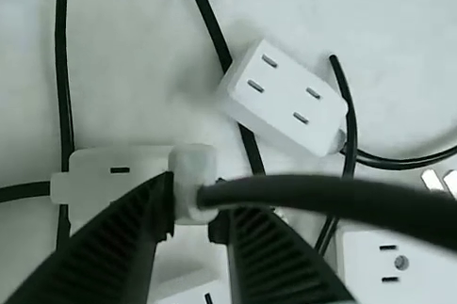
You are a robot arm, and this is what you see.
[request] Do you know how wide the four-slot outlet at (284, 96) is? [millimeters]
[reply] 33mm
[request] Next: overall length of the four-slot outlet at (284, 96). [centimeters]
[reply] 6.2cm
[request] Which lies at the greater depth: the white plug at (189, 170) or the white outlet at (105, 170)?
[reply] the white outlet
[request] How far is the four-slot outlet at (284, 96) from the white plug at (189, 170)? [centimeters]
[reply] 6.3cm
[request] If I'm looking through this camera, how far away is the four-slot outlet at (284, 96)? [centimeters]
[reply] 16.7cm
